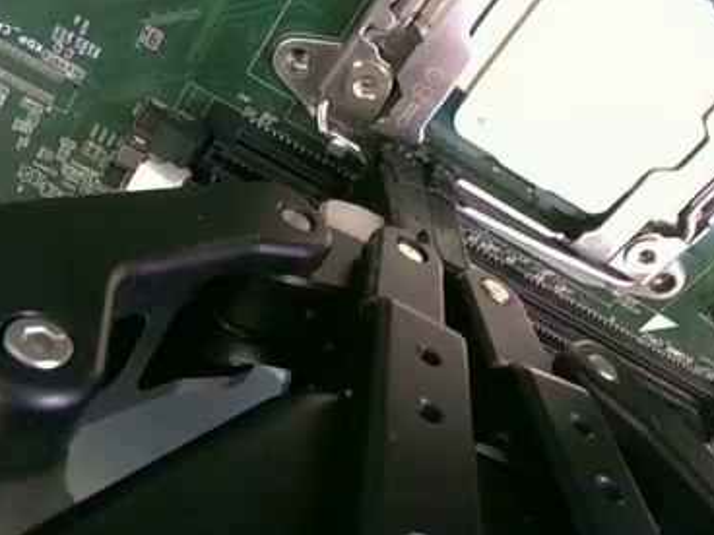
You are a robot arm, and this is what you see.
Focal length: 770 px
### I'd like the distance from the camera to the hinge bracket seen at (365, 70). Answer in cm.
14

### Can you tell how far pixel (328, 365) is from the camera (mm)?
105

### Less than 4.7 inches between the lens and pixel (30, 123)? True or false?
false

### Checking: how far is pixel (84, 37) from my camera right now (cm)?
14

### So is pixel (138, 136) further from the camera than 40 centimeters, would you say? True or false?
false

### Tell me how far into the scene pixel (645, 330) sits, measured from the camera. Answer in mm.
181

